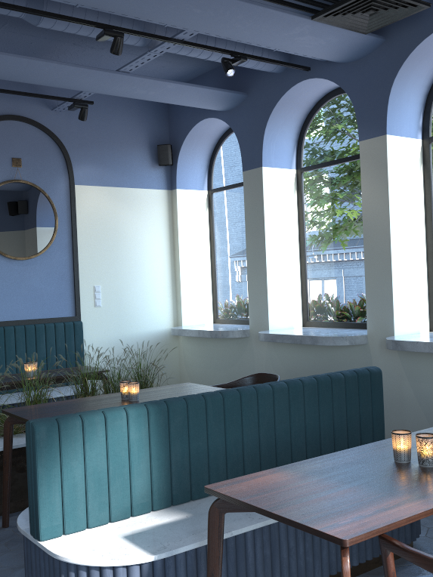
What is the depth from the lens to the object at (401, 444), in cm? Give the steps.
Edge pixels: (401, 429), (401, 463)
True size across the line of sight ≈ 13.6 cm
Size in the image = 463 - 429 = 34 px
Focal length ≈ 670 px
Depth = focal length · true size / size in the image = 670 · 13.6 / 34 = 268.0 cm
